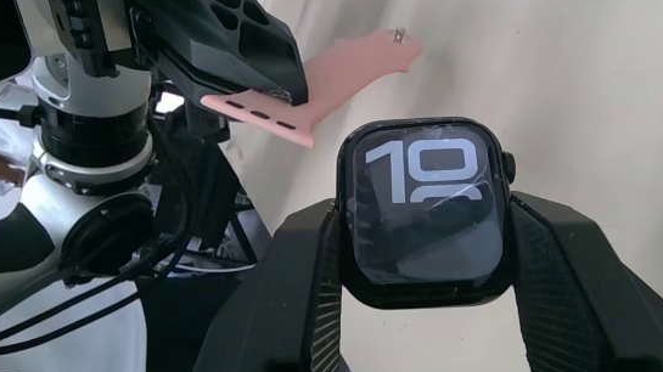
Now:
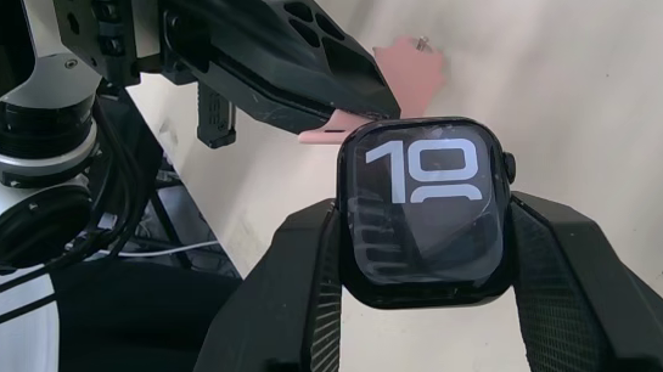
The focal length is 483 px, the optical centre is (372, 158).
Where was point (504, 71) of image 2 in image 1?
[503, 60]
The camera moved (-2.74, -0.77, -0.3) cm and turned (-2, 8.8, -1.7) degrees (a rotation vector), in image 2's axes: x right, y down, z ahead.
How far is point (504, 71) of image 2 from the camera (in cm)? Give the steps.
Same point in image 1: (503, 60)
Lens distortion: small
Corrected for the turn = (503, 60) rotated by (2, -8.8, 1.7) degrees = (430, 48)
Shift in x = 430 - 504 = -74 px
Pixels from centre = 430 - 372 = 58 px
Depth = (focal length * move right - pixels from centre * move ahead) / shift = (483 * (-2.74) - 58 * (-0.3)) / (-74) = (-1323.42 - (-17.4)) / (-74) = -1306.02 / (-74) = 17.6 cm
